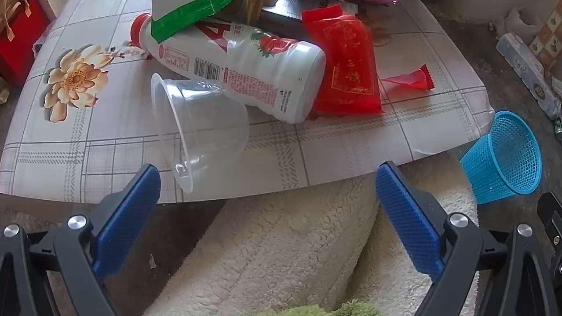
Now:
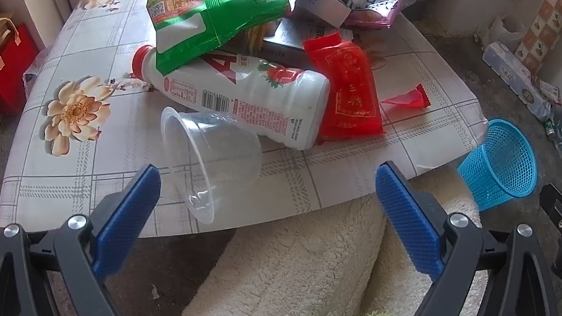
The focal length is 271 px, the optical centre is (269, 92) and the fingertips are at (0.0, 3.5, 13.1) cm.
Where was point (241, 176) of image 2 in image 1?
[227, 147]
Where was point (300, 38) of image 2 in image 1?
[301, 10]
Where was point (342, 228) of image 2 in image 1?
[329, 209]
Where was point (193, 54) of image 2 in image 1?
[187, 22]
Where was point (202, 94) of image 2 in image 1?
[194, 62]
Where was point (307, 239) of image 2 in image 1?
[292, 217]
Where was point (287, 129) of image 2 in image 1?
[276, 100]
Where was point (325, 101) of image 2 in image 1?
[320, 74]
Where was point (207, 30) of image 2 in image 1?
out of view
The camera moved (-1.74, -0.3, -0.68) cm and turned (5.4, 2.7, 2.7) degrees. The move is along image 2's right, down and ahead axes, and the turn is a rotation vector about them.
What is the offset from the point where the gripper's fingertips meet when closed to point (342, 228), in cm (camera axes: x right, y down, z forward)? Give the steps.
Same point in image 1: (329, 209)
Lens distortion: too large to triangulate
Depth by eye ≈ 21.3 cm
Right of the camera ≈ 6.5 cm
Down from the camera ≈ 12.1 cm
From the fingertips = (right, down, depth) - fingertips = (6.5, 12.1, 21.3) - (0.0, 3.5, 13.1) = (6.5, 8.6, 8.2) cm
Is that point where the fingertips would close? no
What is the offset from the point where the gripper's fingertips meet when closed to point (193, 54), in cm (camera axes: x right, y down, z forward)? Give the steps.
Same point in image 1: (187, 22)
Lens distortion: too large to triangulate
Depth by eye ≈ 22.7 cm
Right of the camera ≈ -6.6 cm
Down from the camera ≈ -3.3 cm
From the fingertips = (right, down, depth) - fingertips = (-6.6, -3.3, 22.7) - (0.0, 3.5, 13.1) = (-6.6, -6.8, 9.6) cm
Is that point where the fingertips would close? no
